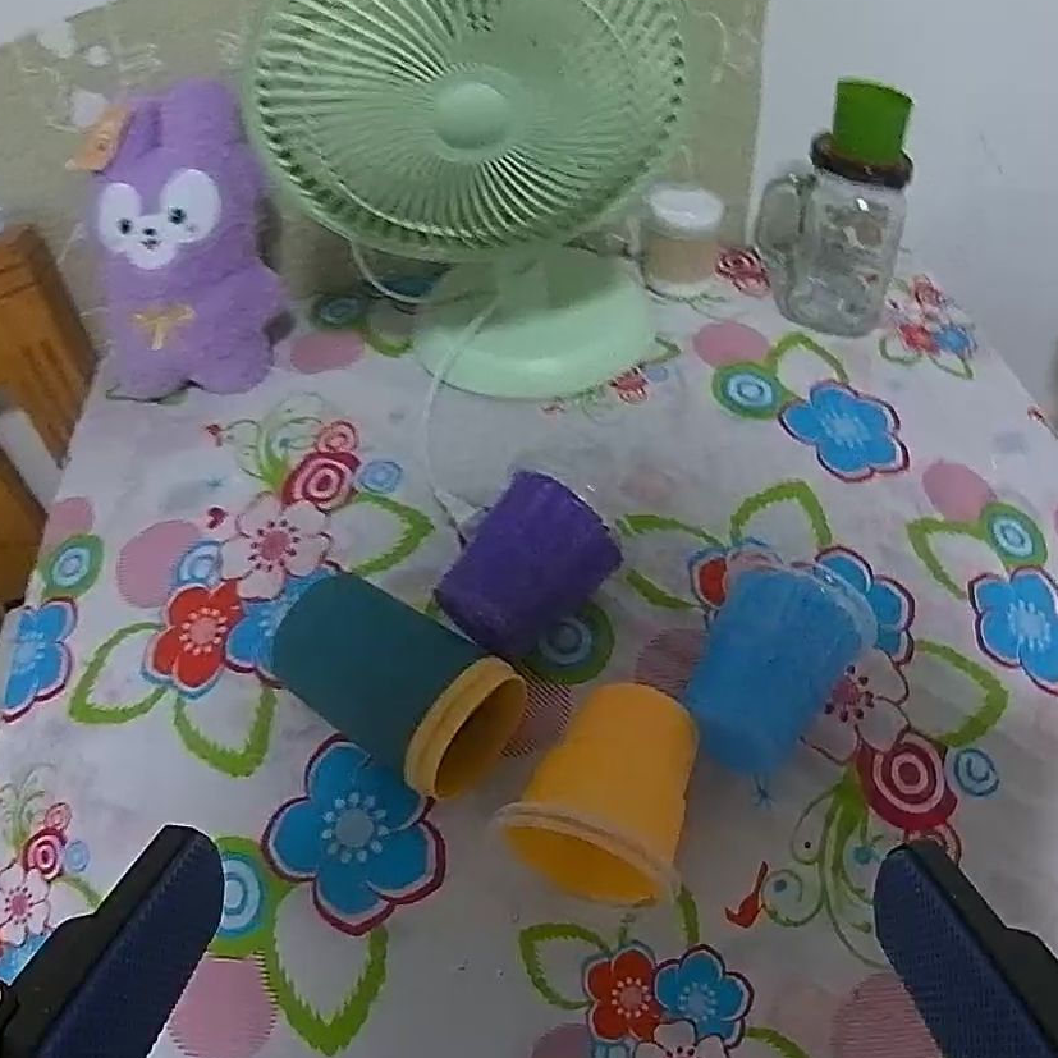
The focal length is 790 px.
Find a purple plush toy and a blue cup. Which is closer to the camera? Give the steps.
Purple plush toy: pixel (191, 289), depth ≈ 45.9 cm
Blue cup: pixel (788, 630), depth ≈ 32.1 cm
Compare the depths: 32.1 < 45.9
Closer: blue cup
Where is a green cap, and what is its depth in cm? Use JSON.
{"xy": [873, 115], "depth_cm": 40.3}
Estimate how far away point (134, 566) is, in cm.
43.9
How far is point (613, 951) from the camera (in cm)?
30.8
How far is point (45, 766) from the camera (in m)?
0.362
